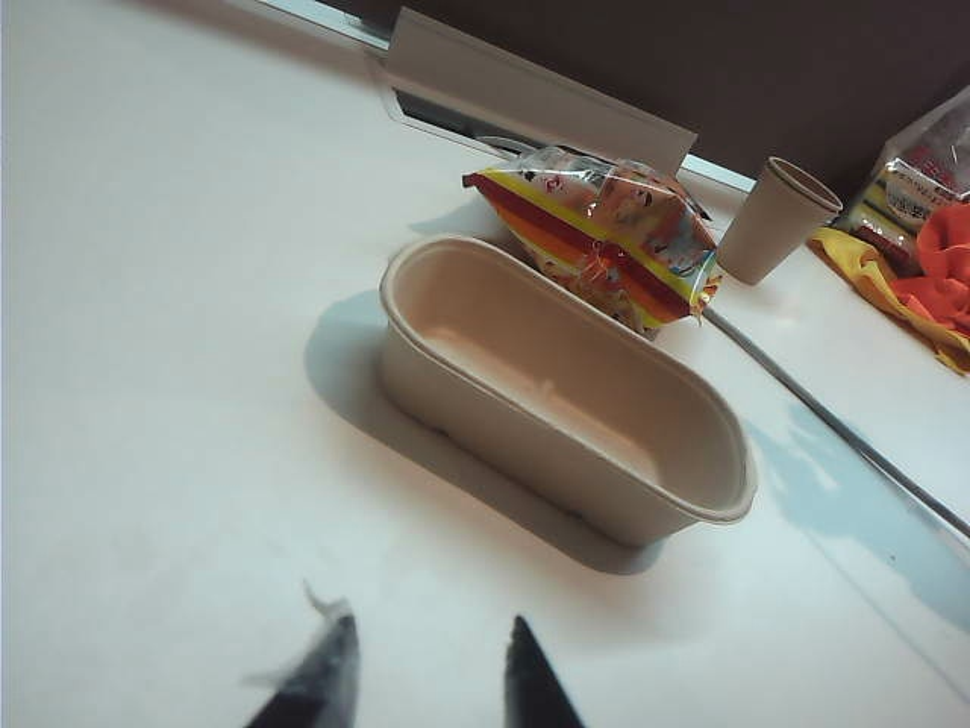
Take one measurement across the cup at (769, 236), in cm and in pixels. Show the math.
Real size: about 11.5 cm
Edge pixels: (741, 279), (810, 176)
Size in the image = sqrt((810 - 741)^2 + (279 - 176)^2) = 124 px
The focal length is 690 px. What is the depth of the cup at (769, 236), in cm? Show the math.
Distance = focal length * real size / size in the image = 690 * 11.5 / 124 = 64.0 cm
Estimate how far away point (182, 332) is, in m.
0.283
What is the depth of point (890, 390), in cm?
62.9
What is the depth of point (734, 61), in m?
0.761
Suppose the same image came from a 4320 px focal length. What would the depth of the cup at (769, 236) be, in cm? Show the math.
Distance = focal length * real size / size in the image = 4320 * 11.5 / 124 = 400.6 cm
